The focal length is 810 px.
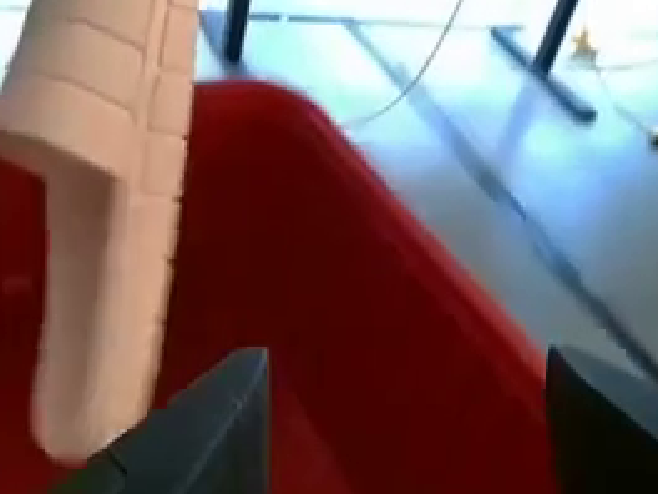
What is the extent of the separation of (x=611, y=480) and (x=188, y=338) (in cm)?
60.4

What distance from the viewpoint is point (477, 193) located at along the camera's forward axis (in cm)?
272.7

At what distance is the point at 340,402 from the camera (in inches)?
23.17

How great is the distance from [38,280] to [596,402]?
22.98 inches

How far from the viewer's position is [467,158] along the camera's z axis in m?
2.899

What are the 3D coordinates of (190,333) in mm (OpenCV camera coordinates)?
(-114, 71, 672)

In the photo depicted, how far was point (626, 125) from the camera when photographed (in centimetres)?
339.1

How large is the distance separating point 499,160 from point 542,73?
79.2cm

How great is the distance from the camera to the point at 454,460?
0.491 m

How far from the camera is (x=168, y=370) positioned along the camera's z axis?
0.646 m

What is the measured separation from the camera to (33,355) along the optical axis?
2.023 feet

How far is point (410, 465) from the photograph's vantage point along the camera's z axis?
1.734ft

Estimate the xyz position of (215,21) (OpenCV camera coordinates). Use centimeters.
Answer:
(-43.2, -86.4, 309.6)

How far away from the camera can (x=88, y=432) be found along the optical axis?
0.362m

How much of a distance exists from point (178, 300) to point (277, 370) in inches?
4.02

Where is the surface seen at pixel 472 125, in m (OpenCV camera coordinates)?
(0.552, -0.463, 3.093)

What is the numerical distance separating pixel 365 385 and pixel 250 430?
48.3cm

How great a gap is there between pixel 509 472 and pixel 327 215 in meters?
0.225
